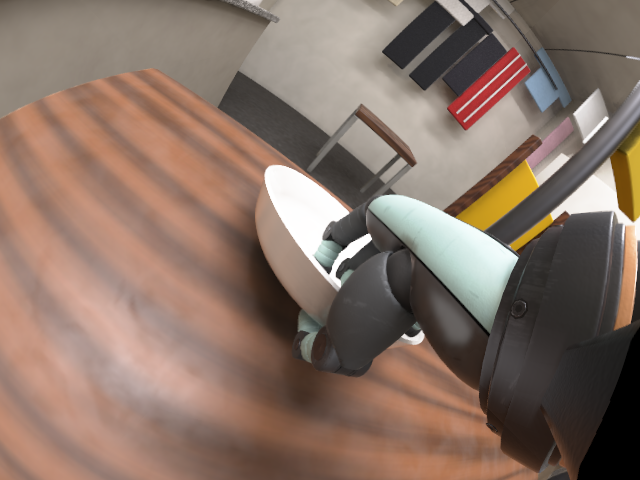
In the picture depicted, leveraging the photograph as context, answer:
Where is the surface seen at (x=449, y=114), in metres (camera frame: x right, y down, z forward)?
(1.561, -1.513, 2.424)

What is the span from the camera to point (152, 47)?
60.3cm

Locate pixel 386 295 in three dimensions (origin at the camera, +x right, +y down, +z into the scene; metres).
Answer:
(0.021, 0.017, 0.074)

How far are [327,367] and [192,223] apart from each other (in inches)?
5.78

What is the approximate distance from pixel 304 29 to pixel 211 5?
2027mm

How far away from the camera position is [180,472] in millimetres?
72

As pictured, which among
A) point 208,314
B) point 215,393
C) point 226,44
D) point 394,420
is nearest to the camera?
point 215,393

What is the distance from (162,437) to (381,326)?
0.126 meters

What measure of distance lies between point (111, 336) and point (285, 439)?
0.121 meters

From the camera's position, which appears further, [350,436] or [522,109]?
[522,109]

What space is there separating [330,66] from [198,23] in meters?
2.068

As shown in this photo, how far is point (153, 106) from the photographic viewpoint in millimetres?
212

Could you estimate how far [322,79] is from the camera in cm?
248.4

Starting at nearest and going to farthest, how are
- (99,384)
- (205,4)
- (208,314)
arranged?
(99,384) → (208,314) → (205,4)

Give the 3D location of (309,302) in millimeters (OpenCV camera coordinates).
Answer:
(-5, 32, 124)

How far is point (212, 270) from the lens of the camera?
16.4 cm

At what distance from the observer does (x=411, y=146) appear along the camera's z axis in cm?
279.0

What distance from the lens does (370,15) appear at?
1.893 metres

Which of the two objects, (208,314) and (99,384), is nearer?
(99,384)

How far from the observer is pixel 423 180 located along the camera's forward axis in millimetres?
3029

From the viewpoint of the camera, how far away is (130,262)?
0.124m

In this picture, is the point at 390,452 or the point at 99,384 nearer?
the point at 99,384

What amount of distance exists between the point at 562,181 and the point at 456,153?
3138 mm
